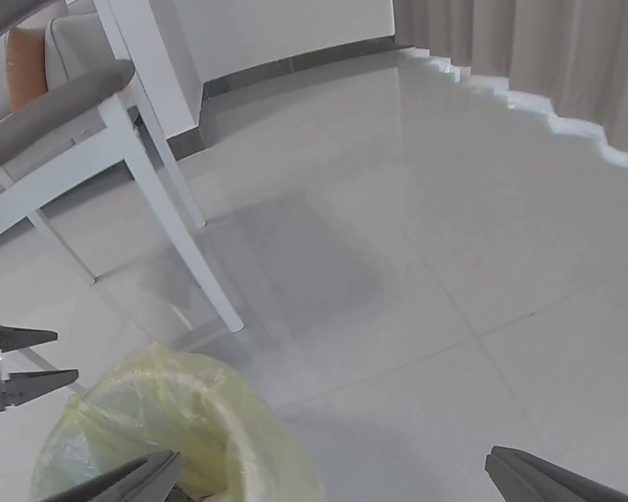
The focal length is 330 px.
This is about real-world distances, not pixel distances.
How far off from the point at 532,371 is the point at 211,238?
2.677 feet

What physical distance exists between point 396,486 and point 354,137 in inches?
44.68

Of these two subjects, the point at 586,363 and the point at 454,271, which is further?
the point at 454,271

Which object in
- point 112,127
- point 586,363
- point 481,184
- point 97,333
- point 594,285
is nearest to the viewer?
point 112,127

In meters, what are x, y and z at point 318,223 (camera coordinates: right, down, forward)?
(0.011, -0.072, 0.868)

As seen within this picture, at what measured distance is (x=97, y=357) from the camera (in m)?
0.66

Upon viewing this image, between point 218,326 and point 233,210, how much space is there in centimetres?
42.5

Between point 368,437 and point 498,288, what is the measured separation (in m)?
0.40

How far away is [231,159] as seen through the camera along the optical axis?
127.2 cm

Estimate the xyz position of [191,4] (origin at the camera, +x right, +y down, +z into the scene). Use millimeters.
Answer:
(-627, -1272, 1465)

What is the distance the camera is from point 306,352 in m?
0.59

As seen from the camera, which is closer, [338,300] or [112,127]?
[112,127]

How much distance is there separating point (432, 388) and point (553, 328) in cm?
27.2

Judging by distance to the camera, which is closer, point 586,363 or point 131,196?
point 586,363

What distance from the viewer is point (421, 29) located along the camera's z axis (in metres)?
1.50

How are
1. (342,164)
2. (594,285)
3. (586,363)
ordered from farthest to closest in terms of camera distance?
(342,164) → (594,285) → (586,363)

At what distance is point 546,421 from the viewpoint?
411 millimetres

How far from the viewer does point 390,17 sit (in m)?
1.75

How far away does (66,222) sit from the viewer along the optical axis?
119.6 centimetres

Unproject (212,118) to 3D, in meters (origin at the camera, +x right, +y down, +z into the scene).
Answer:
(-0.546, -0.720, 1.723)

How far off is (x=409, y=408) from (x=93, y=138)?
1.906 ft

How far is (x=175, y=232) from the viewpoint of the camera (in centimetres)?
48.7

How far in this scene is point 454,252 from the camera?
0.71m
